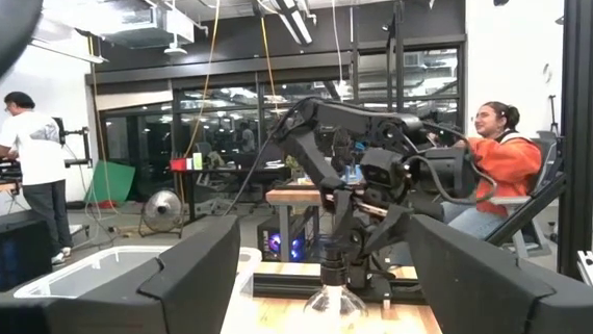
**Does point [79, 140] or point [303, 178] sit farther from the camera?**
point [79, 140]

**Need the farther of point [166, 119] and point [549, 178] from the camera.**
point [166, 119]

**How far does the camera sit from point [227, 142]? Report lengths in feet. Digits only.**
15.8

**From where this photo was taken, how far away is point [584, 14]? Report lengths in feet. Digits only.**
1.7

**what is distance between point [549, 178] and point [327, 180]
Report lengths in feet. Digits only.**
1.2

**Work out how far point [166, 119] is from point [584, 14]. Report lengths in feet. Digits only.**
16.8

